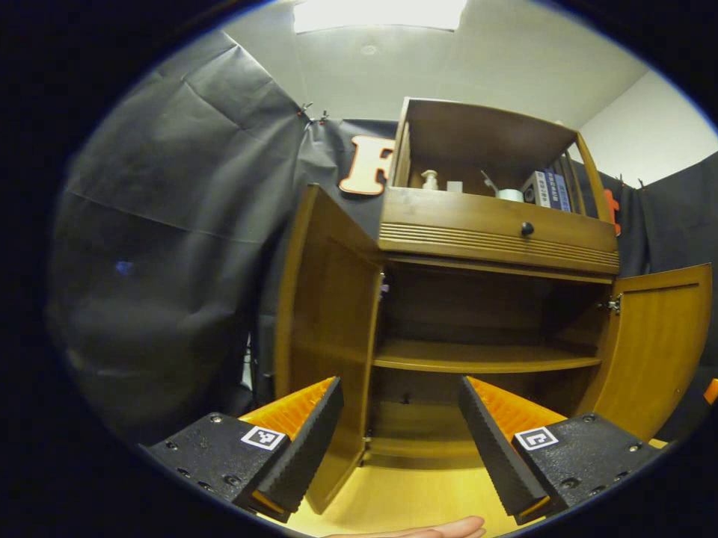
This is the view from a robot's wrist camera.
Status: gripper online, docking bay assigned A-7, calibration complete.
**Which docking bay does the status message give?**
Docking bay A-7

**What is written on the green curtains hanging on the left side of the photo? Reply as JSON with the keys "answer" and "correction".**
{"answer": null, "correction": "The hanging sheets on the left are black, not green, and no writing can be made out on them."}

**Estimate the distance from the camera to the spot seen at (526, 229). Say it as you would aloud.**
three hundred thirty-five millimetres

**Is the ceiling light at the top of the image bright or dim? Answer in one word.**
Bright

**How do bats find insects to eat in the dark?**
Many bats use echolocation, making high-pitched calls and listening for the echoes.

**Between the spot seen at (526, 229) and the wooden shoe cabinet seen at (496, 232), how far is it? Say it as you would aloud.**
fifty-eight millimetres

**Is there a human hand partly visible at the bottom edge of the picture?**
Yes, part of a hand shows at the bottom edge.

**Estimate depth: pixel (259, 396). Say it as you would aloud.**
six hundred fifty millimetres

